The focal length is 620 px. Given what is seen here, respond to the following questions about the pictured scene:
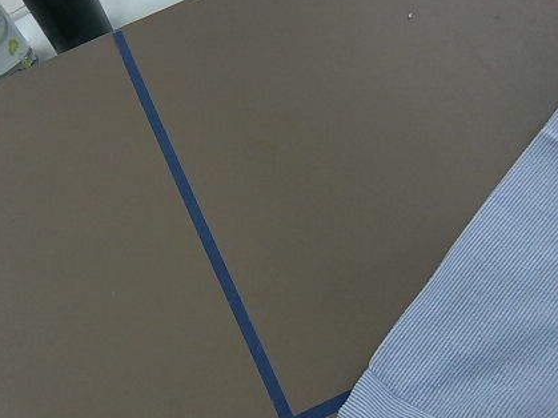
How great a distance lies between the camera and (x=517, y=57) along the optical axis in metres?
0.549

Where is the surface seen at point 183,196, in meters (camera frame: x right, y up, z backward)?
(-0.081, 0.011, -0.521)

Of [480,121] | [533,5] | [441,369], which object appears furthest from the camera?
[533,5]

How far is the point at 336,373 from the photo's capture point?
1.489ft

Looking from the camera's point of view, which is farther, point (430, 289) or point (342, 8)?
point (342, 8)

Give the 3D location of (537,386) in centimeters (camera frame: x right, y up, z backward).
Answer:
(18.0, -12.4, -43.6)

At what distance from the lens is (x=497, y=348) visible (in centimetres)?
44.8

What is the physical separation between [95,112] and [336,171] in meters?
0.226

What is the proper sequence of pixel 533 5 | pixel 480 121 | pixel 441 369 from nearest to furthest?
pixel 441 369 → pixel 480 121 → pixel 533 5

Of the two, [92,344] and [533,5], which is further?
[533,5]

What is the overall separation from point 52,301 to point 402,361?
0.279 m

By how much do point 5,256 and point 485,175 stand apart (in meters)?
0.402

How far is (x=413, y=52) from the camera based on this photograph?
0.560 metres

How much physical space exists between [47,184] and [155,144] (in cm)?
10.1

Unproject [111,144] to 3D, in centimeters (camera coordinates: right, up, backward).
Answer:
(-14.9, 5.7, -54.7)

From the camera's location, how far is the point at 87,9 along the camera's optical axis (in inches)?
26.21

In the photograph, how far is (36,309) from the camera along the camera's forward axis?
491 mm

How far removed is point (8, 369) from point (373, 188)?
0.325 m

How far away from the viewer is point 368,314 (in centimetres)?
47.0

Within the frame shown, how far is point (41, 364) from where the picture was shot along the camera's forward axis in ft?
1.550

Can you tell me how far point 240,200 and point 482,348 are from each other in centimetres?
21.9

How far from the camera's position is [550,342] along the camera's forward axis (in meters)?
0.451
